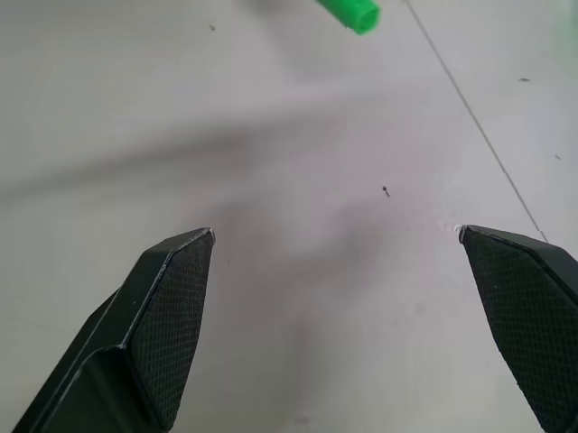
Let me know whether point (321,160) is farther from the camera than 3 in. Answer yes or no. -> Yes.
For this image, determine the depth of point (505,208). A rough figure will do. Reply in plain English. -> From the viewpoint of this photo, point (505,208) is 0.22 m away.
